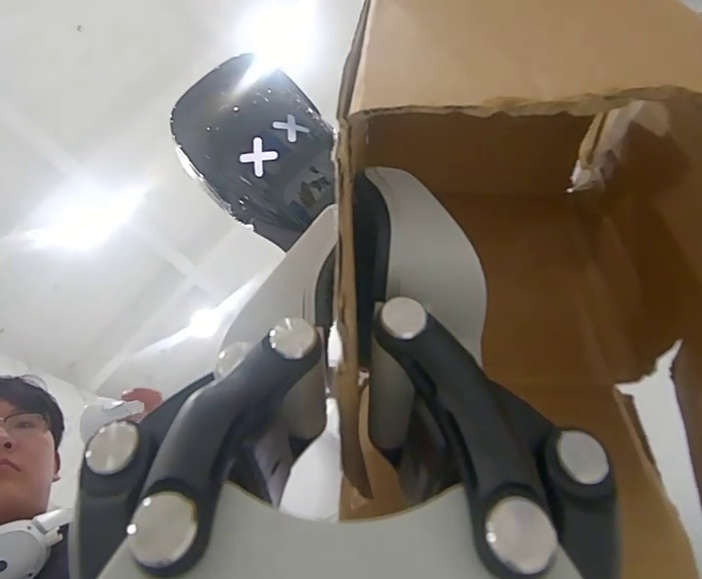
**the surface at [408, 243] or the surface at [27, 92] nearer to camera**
The nearer one is the surface at [408, 243].

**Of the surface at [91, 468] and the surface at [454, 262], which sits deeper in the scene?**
The surface at [454, 262] is farther.

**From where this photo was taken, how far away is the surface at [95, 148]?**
Approximately 3.48 m.

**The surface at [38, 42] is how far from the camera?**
Looks like 2.91 m.

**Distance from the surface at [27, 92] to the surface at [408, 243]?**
Approximately 3.95 m.

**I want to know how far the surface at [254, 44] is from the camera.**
Close to 3.56 m.

